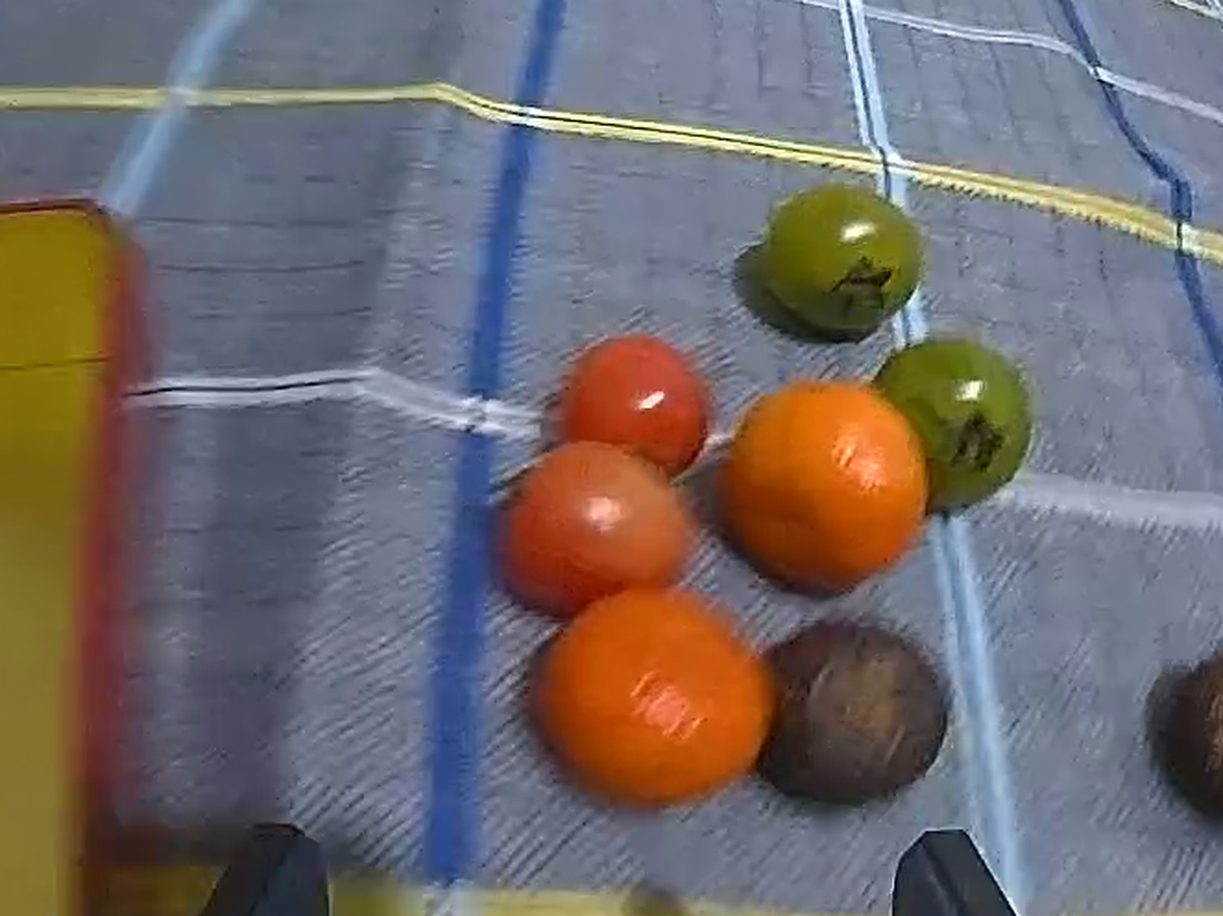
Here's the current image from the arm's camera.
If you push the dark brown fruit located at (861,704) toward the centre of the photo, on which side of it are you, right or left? right
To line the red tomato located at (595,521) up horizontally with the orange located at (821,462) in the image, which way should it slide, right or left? right
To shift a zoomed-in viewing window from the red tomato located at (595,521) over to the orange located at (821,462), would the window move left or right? right
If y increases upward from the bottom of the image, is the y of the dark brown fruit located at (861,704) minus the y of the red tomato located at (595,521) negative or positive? negative
